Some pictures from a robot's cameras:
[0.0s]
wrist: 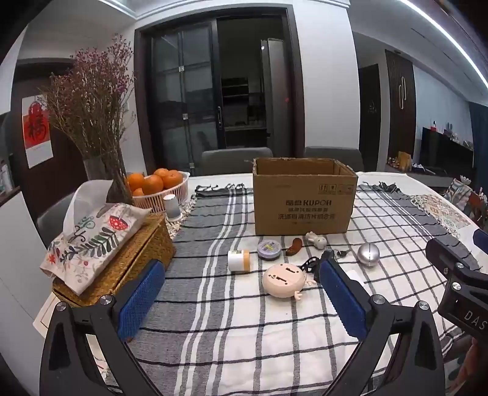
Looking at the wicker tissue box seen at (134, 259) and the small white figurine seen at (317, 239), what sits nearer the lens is the wicker tissue box.
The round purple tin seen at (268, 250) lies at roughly 36.9 cm from the camera.
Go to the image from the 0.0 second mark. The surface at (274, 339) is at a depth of 21.6 cm.
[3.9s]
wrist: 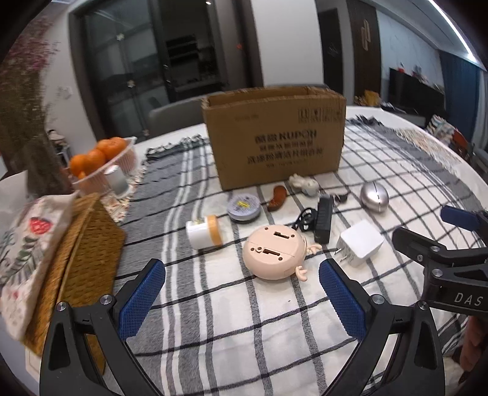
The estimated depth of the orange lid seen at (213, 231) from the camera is 22.6 cm.
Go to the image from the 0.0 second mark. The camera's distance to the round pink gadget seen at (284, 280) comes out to 27.7 cm.
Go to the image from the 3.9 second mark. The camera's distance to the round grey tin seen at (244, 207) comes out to 27.1 cm.
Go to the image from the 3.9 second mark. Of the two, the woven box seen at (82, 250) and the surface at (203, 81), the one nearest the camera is the woven box seen at (82, 250).
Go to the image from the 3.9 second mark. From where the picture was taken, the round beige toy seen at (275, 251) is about 19.0 cm away.
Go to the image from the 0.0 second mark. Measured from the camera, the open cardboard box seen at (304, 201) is 38.0 cm away.
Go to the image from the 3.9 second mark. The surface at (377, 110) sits 72.0 cm from the camera.
